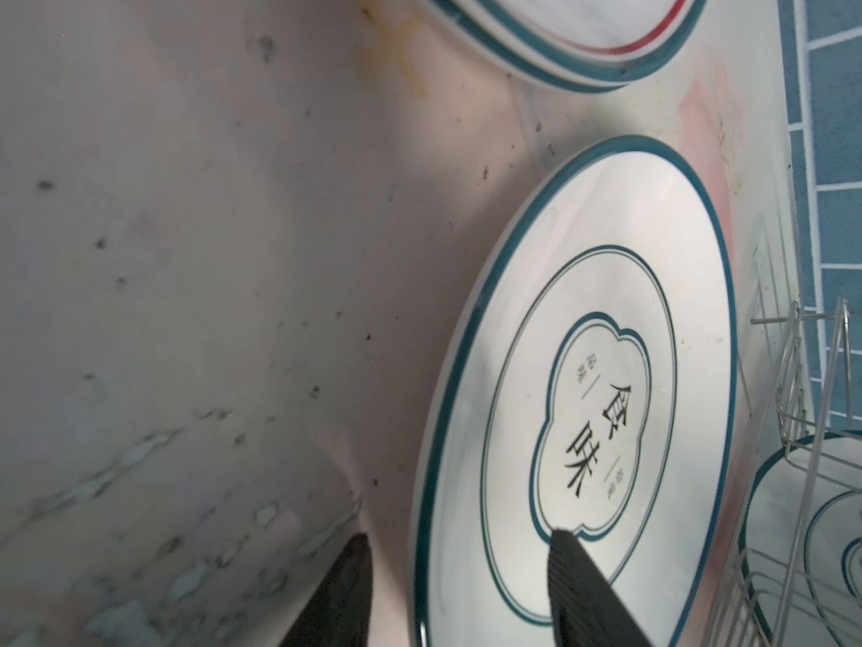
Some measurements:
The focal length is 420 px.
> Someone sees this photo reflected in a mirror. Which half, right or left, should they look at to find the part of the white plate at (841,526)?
left
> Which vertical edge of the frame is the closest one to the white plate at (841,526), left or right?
right
